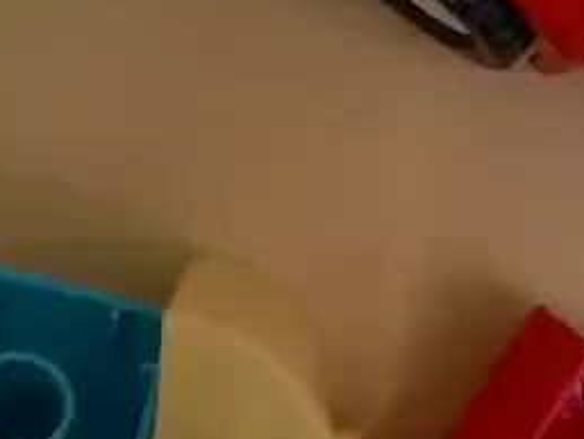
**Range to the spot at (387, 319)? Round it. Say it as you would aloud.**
Five inches.

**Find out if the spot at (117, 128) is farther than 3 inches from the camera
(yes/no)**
Yes.

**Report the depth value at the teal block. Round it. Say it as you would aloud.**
Four inches.

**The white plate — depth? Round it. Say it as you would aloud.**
No white plate in view.

